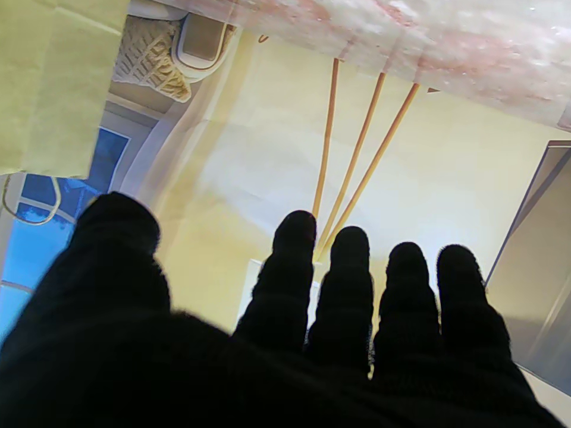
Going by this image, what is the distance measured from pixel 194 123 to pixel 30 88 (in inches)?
15.89

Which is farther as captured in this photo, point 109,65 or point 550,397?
point 550,397

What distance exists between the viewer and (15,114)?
31.3 centimetres

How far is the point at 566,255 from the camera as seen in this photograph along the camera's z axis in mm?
466

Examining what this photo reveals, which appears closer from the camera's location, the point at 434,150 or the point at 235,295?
the point at 434,150

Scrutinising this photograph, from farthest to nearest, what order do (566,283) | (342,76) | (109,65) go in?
(342,76), (566,283), (109,65)

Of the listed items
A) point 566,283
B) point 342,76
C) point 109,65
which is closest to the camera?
point 109,65

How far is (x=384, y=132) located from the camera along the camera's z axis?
23.36 inches

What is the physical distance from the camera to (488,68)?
13.48 inches

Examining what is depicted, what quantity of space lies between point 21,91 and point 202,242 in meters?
0.42

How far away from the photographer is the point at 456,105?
53.4 cm

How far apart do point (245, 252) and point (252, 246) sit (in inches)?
0.75

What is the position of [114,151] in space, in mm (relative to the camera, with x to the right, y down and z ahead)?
(-348, -129, 713)

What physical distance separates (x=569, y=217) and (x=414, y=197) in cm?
24.2

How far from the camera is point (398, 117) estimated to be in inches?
22.75

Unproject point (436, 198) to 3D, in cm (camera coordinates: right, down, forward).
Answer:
(27.3, -2.9, 55.8)

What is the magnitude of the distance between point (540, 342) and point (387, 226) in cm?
31.8

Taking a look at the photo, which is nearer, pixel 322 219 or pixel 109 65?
pixel 109 65

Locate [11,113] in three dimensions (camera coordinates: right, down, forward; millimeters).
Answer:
(-237, -88, 310)

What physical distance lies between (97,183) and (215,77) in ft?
1.08

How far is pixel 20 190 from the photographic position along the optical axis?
74.4 cm

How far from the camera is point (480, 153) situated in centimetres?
51.6

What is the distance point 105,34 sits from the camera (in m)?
0.33
